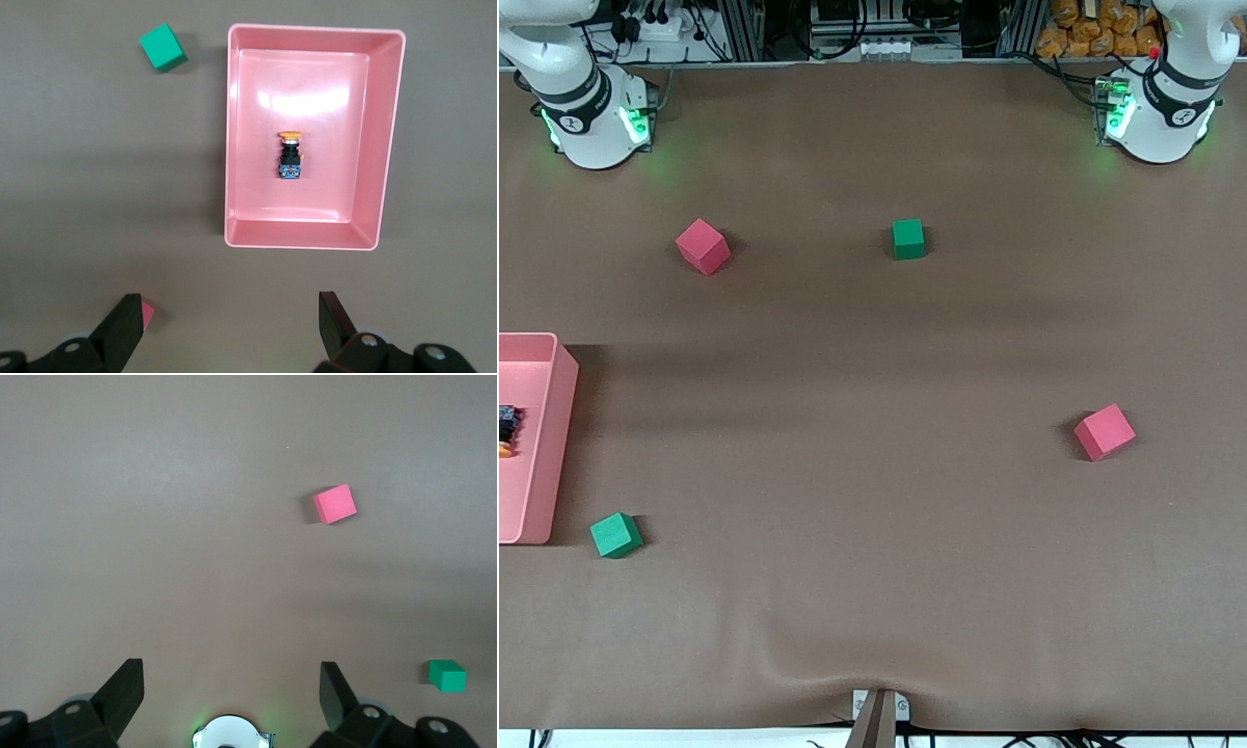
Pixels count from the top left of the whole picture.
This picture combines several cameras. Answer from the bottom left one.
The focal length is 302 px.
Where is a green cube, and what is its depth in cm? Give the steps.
Pixel: (448, 675)
Endpoints: (447, 659), (447, 692)
Span in the image = 692 - 659 = 33 px
Real span ≈ 7.1 cm
Distance = focal length × real span / span in the image = 302 × 7.1 / 33 = 65.0 cm
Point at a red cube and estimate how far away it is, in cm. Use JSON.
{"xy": [334, 503], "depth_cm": 57.5}
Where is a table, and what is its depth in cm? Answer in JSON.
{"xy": [231, 669], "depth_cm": 71.6}
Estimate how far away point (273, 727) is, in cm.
74.0
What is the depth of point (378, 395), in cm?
58.8
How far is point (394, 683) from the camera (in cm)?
70.3
